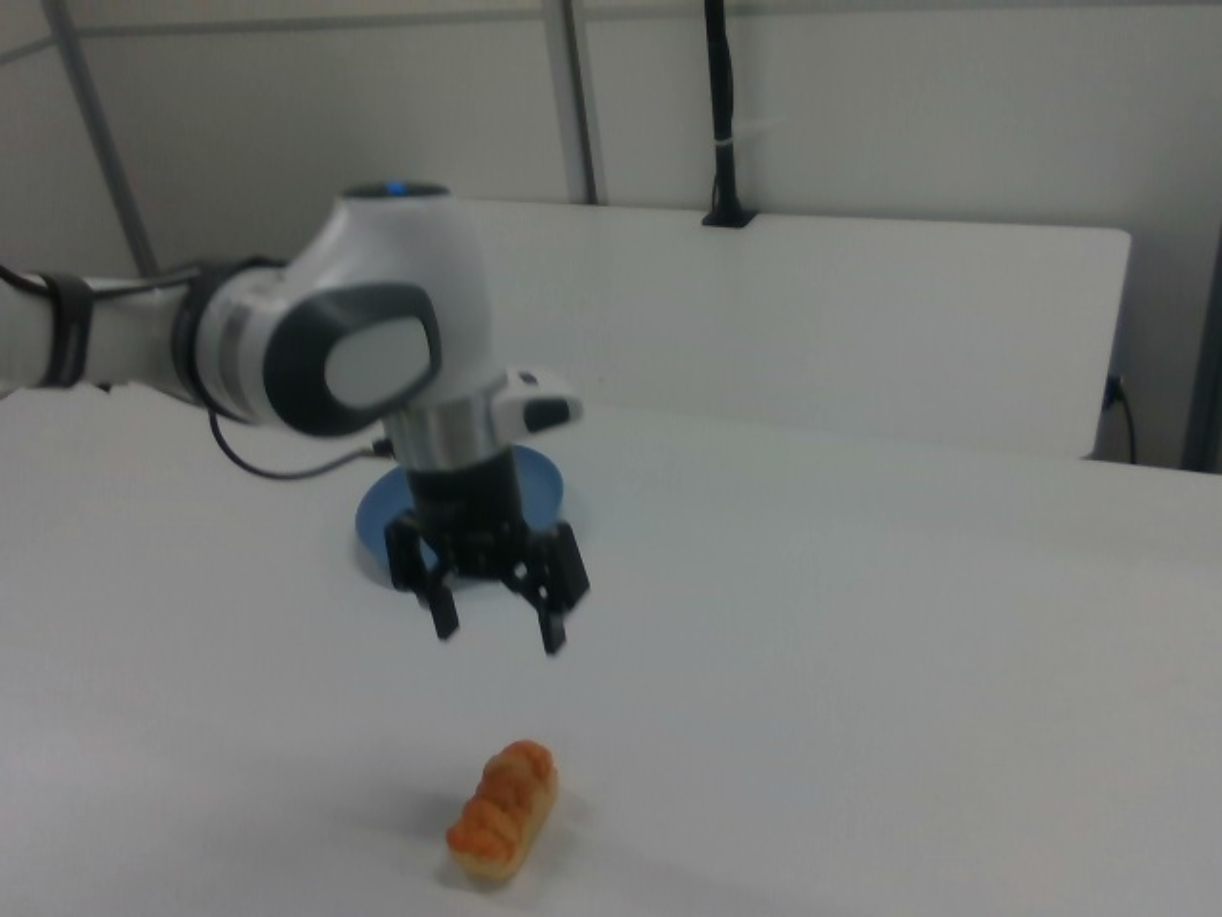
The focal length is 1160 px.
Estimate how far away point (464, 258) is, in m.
0.699
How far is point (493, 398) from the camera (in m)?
0.736
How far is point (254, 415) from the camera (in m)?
0.659
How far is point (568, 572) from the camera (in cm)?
79.0
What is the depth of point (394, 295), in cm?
65.8
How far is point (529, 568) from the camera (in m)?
0.825
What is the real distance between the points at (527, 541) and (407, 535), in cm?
10.0
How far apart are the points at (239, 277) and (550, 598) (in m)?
0.300
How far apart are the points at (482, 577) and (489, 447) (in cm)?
11.7
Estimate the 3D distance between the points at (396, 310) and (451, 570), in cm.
23.8
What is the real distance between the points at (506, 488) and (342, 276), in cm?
19.4
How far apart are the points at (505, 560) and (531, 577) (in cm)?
2.4
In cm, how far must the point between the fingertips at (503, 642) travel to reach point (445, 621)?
4.6
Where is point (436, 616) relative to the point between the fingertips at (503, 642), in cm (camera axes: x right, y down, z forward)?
-4.9, -2.0, -0.2
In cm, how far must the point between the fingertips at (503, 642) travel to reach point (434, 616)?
5.5
